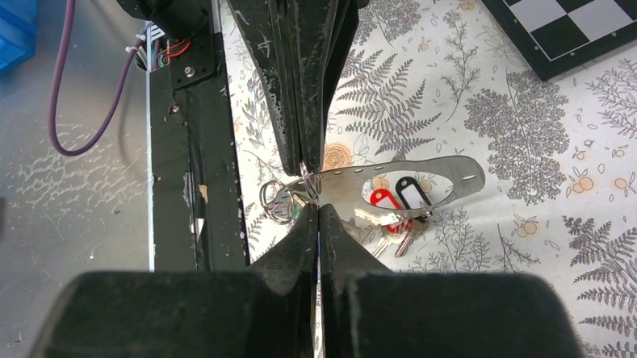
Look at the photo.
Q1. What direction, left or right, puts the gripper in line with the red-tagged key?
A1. right

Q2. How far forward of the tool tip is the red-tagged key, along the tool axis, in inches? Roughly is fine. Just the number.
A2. 5

